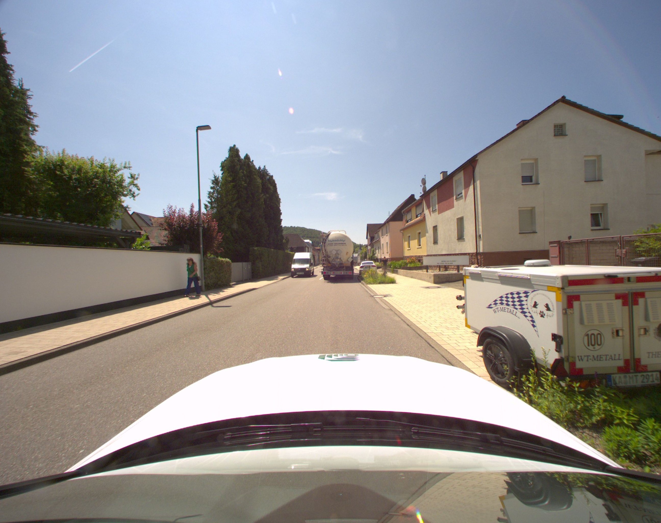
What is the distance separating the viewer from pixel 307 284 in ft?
56.5

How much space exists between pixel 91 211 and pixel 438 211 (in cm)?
2159

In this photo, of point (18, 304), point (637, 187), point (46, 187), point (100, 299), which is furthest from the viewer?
point (637, 187)

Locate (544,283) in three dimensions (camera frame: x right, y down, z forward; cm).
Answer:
(203, 22, 240)

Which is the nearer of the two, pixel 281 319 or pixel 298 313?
pixel 281 319

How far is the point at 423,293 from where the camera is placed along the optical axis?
1042 centimetres

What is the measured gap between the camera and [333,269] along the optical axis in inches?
732

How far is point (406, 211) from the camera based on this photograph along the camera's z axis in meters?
29.6

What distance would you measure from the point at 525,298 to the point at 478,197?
543 inches

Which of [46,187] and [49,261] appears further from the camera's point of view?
[46,187]

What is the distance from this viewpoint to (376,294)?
11.1m

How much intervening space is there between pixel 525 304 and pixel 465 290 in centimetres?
119

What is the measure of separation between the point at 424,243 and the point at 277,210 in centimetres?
1799

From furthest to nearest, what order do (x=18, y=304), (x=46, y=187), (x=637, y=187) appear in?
(x=637, y=187), (x=46, y=187), (x=18, y=304)

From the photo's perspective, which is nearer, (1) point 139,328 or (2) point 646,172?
(1) point 139,328

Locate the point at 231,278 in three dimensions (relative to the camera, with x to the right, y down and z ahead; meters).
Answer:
(-6.61, 1.15, 15.78)

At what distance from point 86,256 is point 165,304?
2.72 metres

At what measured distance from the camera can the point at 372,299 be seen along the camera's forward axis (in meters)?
9.66

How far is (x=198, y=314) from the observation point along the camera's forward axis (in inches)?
303

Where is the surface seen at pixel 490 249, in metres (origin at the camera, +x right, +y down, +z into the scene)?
(8.84, -0.57, 14.10)

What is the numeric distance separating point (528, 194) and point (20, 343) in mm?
19928

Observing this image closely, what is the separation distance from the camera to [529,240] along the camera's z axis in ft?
46.2

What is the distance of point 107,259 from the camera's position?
7454mm
